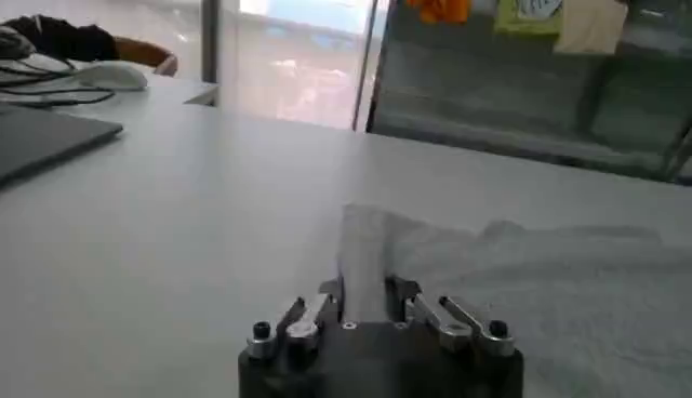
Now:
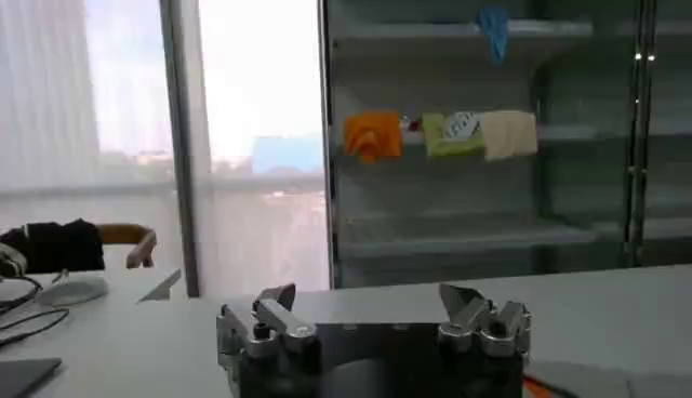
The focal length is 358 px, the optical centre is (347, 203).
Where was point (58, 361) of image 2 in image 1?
[119, 128]
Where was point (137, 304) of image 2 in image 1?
[183, 105]
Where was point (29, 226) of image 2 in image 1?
[42, 21]
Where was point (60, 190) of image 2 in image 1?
out of view
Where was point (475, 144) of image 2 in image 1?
[549, 29]
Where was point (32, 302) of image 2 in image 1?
[71, 79]
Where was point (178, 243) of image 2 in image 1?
[197, 77]
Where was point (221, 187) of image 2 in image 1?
[246, 24]
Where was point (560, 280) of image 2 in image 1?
[611, 179]
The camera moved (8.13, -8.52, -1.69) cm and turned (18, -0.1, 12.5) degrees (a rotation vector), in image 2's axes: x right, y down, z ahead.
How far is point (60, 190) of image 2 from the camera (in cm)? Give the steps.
Same point in image 1: out of view, so can't triangulate
Depth ≈ 171.3 cm
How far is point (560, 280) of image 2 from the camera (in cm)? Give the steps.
Same point in image 1: (611, 179)
Lens distortion: small
Without the rotation = (611, 179) rotated by (-18, 0.1, -12.5) degrees = (614, 234)
Shift in x = 614 - 560 = 54 px
Pixels from centre = 614 - 347 = 267 px
Depth = (focal length × move right - pixels from centre × move ahead) / shift = (358 × 8.13 - 267 × (-1.69)) / 54 = (2910.54 - (-451.23)) / 54 = 3361.77 / 54 = 62.3 cm
